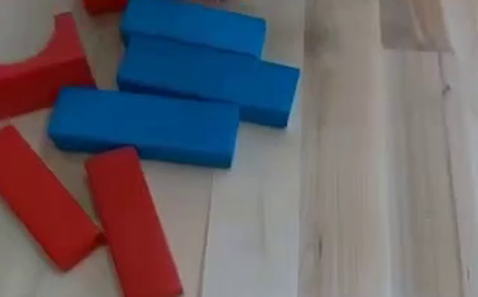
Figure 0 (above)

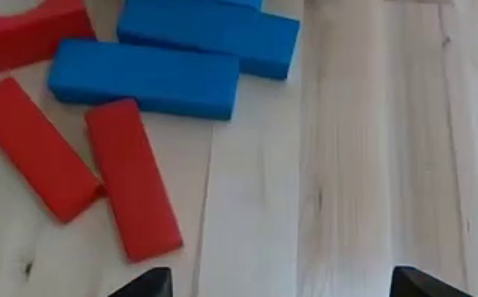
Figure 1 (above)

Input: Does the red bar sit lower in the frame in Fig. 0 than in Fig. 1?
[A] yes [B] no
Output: [A] yes
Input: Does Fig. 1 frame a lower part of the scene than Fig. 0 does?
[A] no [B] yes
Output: [B] yes
